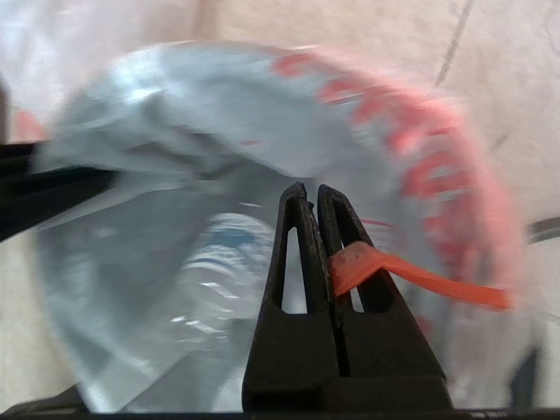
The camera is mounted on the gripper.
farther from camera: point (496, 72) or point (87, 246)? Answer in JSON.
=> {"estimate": "point (496, 72)"}
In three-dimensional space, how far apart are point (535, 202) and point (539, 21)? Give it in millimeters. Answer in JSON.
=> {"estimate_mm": 163}
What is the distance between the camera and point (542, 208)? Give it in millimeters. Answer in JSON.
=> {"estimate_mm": 359}
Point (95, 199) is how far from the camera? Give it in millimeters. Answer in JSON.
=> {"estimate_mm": 225}
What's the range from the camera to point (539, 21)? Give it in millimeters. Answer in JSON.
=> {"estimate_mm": 324}
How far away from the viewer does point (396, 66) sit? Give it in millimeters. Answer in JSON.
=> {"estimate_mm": 375}
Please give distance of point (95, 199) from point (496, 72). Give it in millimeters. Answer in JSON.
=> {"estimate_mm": 353}
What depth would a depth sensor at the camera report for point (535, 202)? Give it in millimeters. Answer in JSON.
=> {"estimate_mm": 360}
